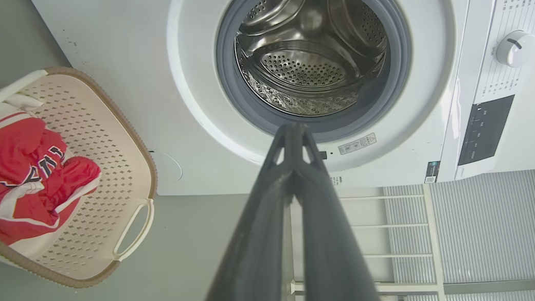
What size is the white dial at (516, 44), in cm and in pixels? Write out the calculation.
Actual span ≈ 5.8 cm
Edge pixels: (508, 66), (522, 31)
Span in pixels = √((522 - 508)² + (66 - 31)²) = 38 px
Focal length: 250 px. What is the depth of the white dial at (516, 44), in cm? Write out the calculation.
Distance from the camera = focal length × actual span / span in pixels = 250 × 5.8 / 38 = 38.2 cm
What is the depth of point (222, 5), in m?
0.410
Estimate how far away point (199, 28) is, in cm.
43.3
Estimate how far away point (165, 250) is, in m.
0.726
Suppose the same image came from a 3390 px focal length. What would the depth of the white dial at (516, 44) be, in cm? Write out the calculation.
Distance from the camera = focal length × actual span / span in pixels = 3390 × 5.8 / 38 = 517.4 cm
